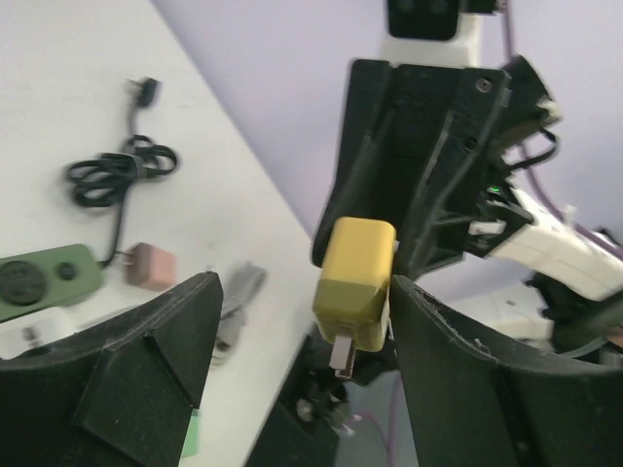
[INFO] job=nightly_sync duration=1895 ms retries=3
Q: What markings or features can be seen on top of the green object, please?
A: Dark round shapes
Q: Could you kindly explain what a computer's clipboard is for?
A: It temporarily holds copied or cut content so that it can be pasted elsewhere.
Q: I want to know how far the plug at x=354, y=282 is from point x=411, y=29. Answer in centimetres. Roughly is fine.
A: 16 centimeters.
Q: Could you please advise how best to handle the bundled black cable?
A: Uncoil it gently, without yanking
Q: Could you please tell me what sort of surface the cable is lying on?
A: A plain white tabletop
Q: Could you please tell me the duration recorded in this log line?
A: The recorded duration is 1895 ms.
